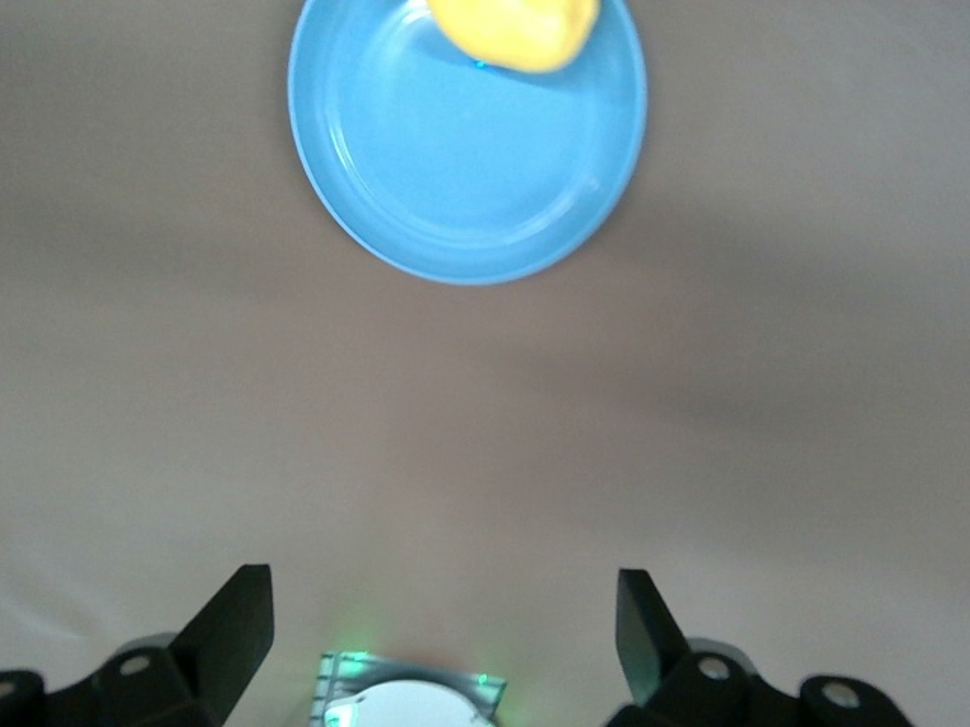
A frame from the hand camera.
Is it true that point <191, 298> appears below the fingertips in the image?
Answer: No.
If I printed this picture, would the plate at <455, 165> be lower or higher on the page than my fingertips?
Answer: Higher.
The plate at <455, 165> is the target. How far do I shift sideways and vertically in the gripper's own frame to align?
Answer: 0.8 cm to the left / 15.8 cm up.
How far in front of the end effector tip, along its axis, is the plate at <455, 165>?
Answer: Approximately 21.3 cm.
